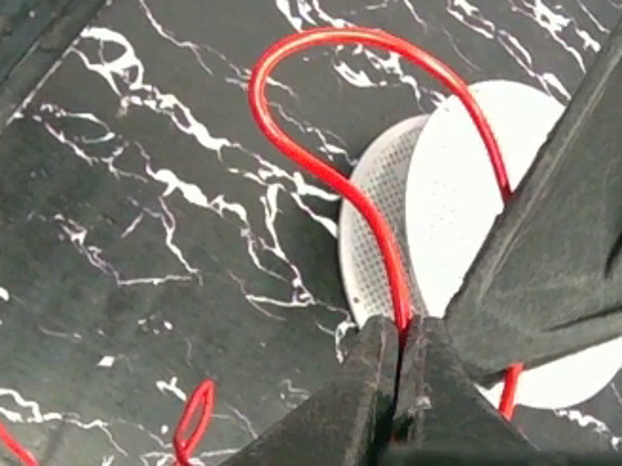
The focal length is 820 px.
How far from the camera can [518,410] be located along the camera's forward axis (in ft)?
1.746

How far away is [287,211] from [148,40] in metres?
0.117

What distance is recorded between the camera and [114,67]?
1.460ft

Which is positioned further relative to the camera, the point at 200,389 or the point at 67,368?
the point at 200,389

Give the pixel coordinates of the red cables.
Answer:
(327,38)

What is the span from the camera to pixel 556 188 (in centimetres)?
15.2

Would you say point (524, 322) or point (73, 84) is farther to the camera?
point (73, 84)

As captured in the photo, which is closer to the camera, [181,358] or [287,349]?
[181,358]

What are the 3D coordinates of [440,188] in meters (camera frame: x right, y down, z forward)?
(0.072, -0.025, 0.448)

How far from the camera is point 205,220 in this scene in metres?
0.450

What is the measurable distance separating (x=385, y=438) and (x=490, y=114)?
41.3cm

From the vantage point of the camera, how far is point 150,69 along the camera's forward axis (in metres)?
0.454

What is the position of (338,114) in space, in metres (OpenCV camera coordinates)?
(0.019, -0.073, 0.512)

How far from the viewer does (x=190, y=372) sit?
0.427 m

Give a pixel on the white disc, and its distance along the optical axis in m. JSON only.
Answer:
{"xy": [457, 194], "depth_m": 0.454}

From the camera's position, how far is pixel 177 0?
0.472 metres

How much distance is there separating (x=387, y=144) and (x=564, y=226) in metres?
0.369

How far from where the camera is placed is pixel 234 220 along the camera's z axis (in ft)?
1.505
